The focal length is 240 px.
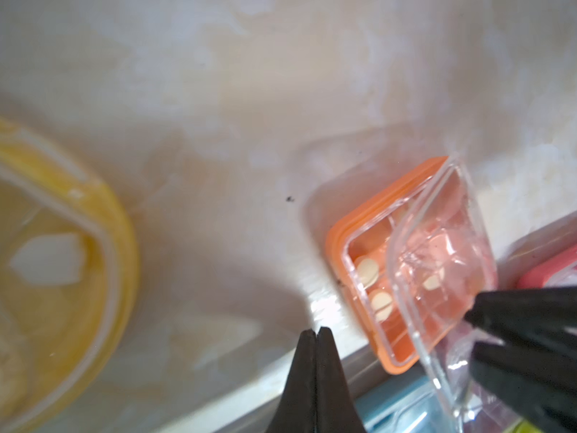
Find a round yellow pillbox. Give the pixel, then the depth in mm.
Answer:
(58, 262), 70 mm

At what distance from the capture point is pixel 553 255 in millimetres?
147

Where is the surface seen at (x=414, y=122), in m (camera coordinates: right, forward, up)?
(0.057, 0.104, 0.040)

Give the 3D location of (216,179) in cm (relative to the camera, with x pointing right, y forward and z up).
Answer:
(-2.4, 8.6, 1.2)

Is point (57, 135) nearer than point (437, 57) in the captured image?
Yes

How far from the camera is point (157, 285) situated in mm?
86

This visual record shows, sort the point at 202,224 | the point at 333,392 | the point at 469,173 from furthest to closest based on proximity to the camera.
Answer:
the point at 469,173
the point at 202,224
the point at 333,392

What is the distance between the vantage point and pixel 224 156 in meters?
0.085

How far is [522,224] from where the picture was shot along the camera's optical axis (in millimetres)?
135

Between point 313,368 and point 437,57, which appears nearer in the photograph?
point 313,368

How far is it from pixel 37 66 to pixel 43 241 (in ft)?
0.143

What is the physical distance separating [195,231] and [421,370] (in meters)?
0.112

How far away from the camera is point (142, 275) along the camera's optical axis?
84 millimetres

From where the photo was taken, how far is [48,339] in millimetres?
70

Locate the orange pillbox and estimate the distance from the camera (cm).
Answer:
(357, 240), 9.8 cm

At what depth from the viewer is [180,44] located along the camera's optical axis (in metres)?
0.077

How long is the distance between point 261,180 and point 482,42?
12.8cm

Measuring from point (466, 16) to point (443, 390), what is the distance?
0.535ft

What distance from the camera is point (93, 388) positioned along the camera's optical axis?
85 mm
